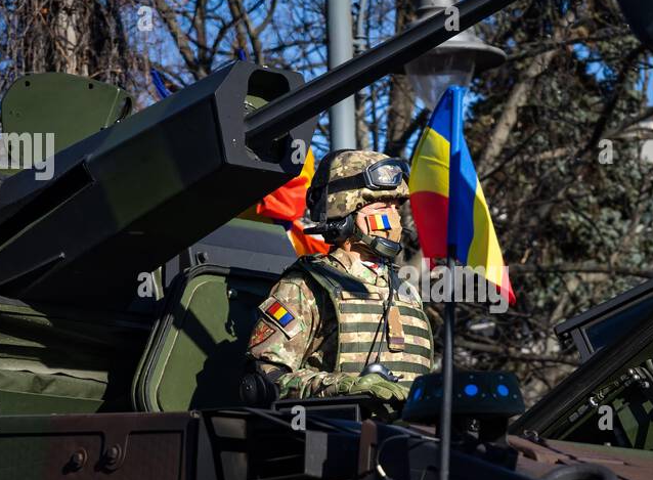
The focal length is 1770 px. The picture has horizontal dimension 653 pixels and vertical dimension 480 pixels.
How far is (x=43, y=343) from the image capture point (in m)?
5.17

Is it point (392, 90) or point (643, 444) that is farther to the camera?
point (392, 90)

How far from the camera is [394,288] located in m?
5.44

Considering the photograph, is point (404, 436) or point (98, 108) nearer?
point (404, 436)

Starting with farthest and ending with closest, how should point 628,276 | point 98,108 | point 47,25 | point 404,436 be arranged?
1. point 628,276
2. point 47,25
3. point 98,108
4. point 404,436

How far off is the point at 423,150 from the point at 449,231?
0.87 feet

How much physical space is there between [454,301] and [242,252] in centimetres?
261

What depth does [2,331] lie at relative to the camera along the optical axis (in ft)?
16.7

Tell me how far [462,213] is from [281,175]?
118 cm

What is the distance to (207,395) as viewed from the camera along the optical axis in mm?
5201

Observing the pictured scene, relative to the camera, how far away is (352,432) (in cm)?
359

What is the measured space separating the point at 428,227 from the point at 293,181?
2563 millimetres

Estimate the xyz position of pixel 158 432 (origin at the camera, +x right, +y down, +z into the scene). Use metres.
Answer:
(-0.36, 0.41, 3.81)

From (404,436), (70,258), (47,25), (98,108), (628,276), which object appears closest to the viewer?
(404,436)

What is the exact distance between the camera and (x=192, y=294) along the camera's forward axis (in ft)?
17.2

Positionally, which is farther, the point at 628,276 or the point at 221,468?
the point at 628,276

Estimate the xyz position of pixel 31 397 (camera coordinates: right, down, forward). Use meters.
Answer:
(-0.83, 0.44, 5.02)

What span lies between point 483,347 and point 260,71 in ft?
26.5

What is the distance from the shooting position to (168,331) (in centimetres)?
514

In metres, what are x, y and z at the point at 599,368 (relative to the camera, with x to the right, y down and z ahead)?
(0.84, 0.40, 5.41)

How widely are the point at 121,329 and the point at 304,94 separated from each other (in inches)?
43.9

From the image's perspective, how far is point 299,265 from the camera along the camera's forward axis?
5.23 meters

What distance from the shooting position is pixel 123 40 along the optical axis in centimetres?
1105
